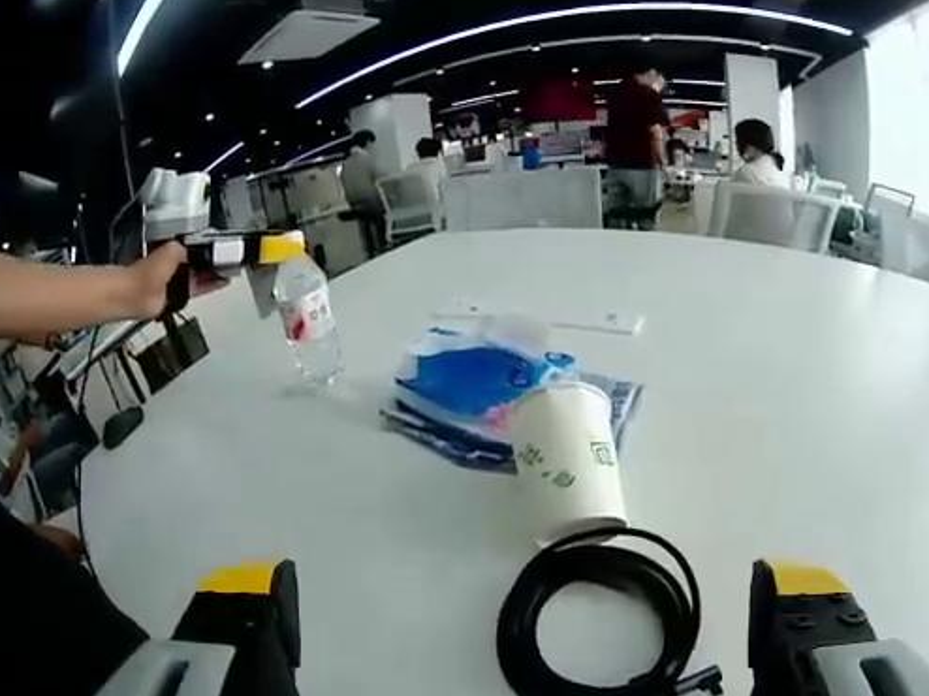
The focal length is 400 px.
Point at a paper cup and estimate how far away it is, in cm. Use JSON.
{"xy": [570, 493], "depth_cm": 20.0}
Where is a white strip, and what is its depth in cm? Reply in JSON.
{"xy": [358, 76], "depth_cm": 355.1}
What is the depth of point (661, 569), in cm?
20.0
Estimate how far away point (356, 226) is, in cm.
371.8
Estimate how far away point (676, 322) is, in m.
0.47
